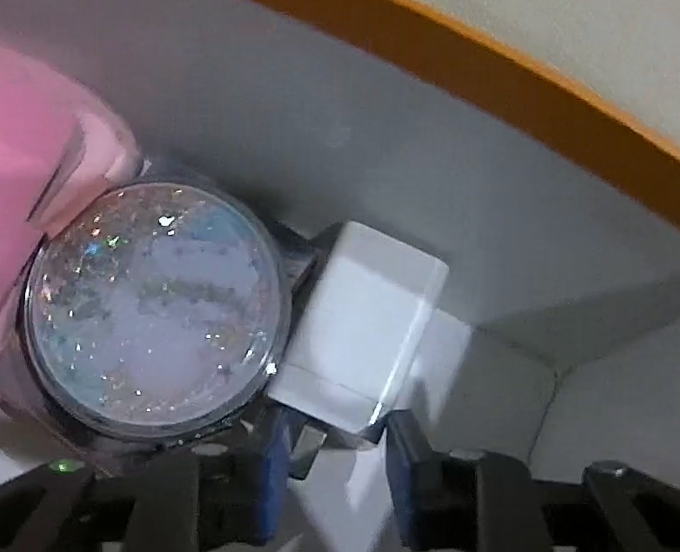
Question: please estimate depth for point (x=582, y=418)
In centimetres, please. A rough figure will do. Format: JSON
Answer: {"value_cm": 16}

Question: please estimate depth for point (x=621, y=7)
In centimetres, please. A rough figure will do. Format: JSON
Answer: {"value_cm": 27}

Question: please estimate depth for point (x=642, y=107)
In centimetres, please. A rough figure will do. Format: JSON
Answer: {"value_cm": 24}

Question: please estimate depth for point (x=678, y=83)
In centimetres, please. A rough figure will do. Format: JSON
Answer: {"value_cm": 25}

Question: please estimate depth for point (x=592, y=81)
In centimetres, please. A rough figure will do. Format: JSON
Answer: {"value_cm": 24}

